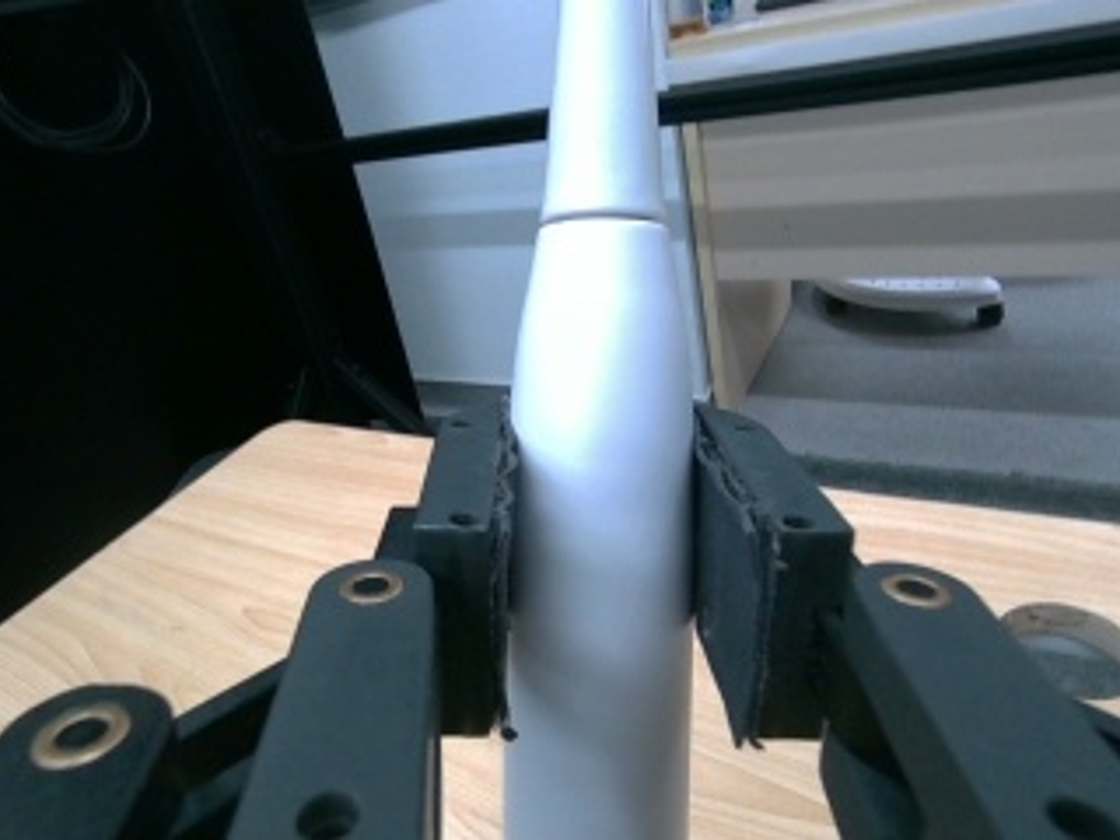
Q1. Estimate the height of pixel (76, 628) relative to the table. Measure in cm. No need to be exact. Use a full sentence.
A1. Pixel (76, 628) is 0 centimetres above the table.

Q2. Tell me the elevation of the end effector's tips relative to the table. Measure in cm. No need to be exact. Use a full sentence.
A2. The tool tip's height over the table is 20 centimetres.

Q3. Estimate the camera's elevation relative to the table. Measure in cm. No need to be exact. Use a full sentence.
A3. The camera is 26 centimetres above the table.

